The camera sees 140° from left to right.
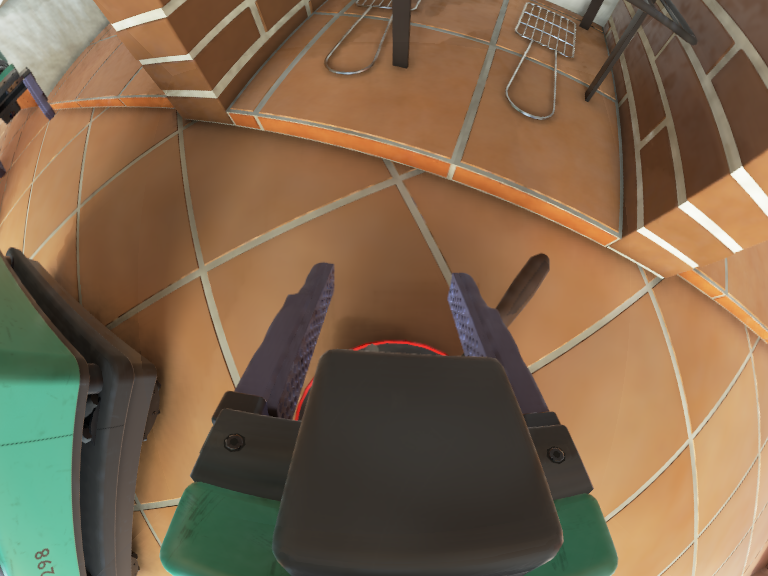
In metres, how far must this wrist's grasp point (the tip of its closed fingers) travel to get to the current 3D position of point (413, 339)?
0.14

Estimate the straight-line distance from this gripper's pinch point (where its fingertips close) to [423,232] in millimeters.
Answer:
167

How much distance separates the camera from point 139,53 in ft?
0.71

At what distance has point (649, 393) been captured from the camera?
0.906ft

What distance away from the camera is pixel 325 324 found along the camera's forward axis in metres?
0.30

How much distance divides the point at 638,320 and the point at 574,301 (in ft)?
0.34

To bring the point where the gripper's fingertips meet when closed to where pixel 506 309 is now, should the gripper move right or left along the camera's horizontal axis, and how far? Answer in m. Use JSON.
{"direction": "right", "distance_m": 0.090}

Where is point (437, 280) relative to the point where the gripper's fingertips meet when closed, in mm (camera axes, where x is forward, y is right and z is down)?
(142, 49, -4)

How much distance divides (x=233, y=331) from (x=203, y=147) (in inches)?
10.29

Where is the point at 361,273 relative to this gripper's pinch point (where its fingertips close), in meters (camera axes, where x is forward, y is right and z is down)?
(0.145, -0.027, -0.011)

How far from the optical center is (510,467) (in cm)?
3.1

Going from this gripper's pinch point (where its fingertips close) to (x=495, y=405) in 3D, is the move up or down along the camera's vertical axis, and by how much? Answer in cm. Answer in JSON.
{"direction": "down", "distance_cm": 2.0}

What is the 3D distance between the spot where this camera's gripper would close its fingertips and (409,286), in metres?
0.14

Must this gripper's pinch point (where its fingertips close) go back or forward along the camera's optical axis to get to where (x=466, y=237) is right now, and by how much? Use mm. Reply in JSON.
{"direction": "forward", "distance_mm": 150}

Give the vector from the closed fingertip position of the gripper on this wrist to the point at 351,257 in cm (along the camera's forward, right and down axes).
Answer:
(14.8, -3.8, -2.8)

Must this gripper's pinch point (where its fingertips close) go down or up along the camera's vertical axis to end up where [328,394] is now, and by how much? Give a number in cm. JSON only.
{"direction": "down", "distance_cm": 1.8}

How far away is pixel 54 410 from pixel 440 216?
1.309 feet

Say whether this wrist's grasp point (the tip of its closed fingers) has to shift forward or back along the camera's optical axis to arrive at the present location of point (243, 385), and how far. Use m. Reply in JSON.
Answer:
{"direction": "back", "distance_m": 0.088}

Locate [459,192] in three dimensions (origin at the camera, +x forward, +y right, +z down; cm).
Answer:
(32.9, 8.3, -10.5)

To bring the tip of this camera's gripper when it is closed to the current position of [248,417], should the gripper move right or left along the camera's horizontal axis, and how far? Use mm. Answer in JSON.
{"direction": "left", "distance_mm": 34}
